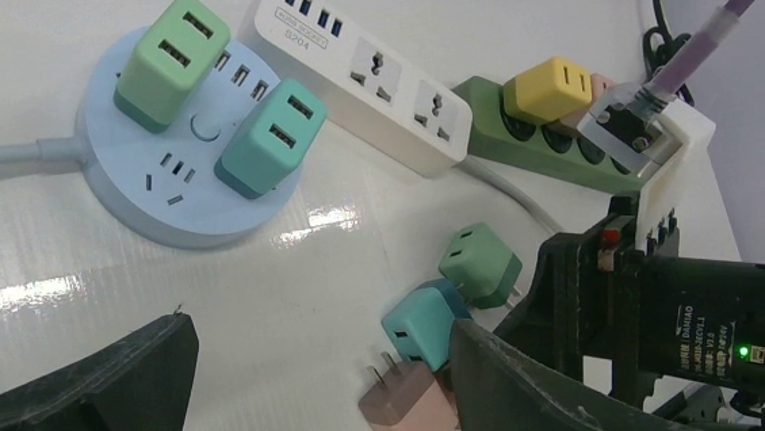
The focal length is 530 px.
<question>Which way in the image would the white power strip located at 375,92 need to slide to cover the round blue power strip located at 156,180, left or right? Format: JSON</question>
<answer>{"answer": "left"}</answer>
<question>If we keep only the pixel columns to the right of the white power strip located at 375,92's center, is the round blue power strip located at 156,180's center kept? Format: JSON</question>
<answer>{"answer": "no"}</answer>
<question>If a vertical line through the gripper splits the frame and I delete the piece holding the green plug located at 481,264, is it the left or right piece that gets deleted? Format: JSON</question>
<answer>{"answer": "right"}</answer>
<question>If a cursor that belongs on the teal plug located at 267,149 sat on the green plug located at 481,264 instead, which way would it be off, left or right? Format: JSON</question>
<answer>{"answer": "right"}</answer>
